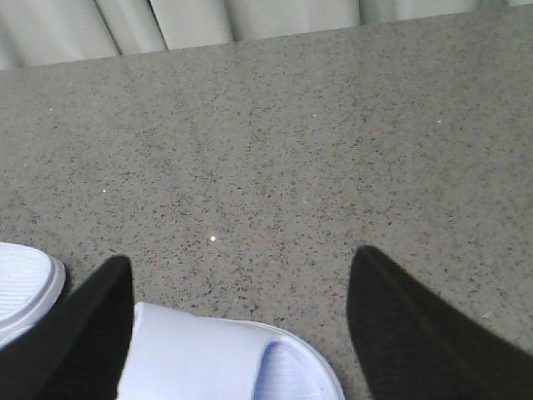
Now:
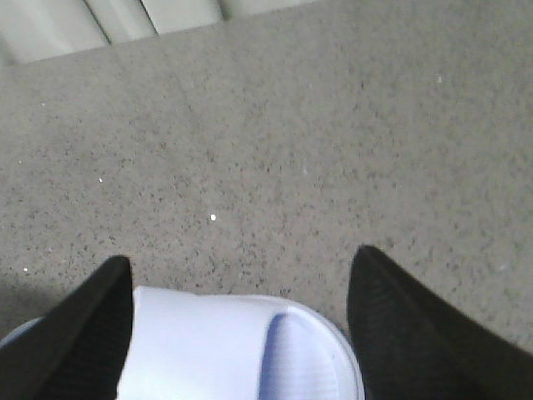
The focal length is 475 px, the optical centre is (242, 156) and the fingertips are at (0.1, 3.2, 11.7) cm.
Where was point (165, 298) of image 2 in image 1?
[165, 315]
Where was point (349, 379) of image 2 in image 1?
out of view
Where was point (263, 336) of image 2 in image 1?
[256, 362]
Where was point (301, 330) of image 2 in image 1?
[292, 360]
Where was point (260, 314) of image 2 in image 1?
[254, 340]
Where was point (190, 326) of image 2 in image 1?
[187, 346]
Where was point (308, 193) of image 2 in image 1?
[307, 222]
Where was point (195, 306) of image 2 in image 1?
[193, 326]
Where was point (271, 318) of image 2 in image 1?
[266, 346]
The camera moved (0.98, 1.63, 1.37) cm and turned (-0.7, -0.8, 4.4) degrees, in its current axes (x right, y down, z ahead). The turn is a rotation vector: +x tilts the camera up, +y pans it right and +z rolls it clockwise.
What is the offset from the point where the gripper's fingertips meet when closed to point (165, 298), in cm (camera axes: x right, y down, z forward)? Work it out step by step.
Same point in image 1: (165, 315)
Lens distortion: small
Without the rotation = (165, 315) rotated by (0.7, 0.8, -4.4) degrees = (184, 313)
Disparity in x = 184 - 165 = 19 px
Pixels from centre = 184 - 242 = -58 px
Depth = (focal length * move right - pixels from centre * move ahead) / disparity = (475 * 0.98 - (-58) * 1.37) / 19 = (465.5 - (-79.46)) / 19 = 544.96 / 19 = 28.7 cm
Right of the camera = (x - centre x) * depth / focal length = (165 - 242) * 28.7 / 475 = -4.7 cm
Down from the camera = (y - centre y) * depth / focal length = (298 - 156) * 28.7 / 475 = 8.6 cm
From the fingertips = (right, down, depth) - fingertips = (-4.7, 8.6, 28.7) - (0.1, 3.2, 11.7) = (-4.8, 5.4, 17.0) cm
Between the fingers? no
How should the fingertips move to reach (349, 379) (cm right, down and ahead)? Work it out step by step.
Same point in image 1: out of view, so can't triangulate
Depth by eye: about 24.2 cm
Right of the camera: about 5.4 cm
Down from the camera: about 11.2 cm
From the fingertips = (right, down, depth) - fingertips = (5.4, 11.2, 24.2) - (0.1, 3.2, 11.7) = (5.3, 8.0, 12.5) cm
Between the fingers? no
